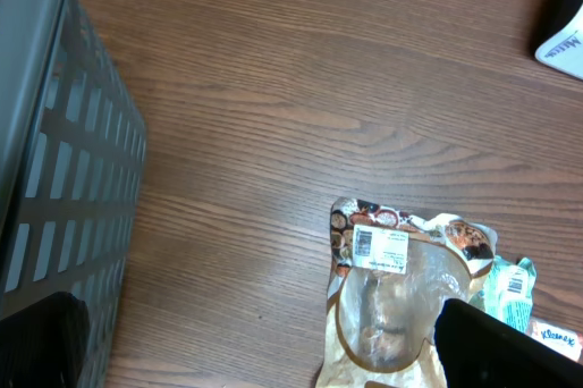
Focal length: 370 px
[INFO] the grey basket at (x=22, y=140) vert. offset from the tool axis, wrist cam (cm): 3.6 up
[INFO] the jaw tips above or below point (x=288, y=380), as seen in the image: above
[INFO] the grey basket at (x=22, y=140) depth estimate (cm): 10.9
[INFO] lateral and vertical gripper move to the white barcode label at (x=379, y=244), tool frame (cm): 11.1 right, then 12.7 down
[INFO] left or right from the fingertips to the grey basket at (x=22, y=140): left
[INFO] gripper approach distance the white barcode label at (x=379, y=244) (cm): 21.1
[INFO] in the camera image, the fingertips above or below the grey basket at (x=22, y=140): below
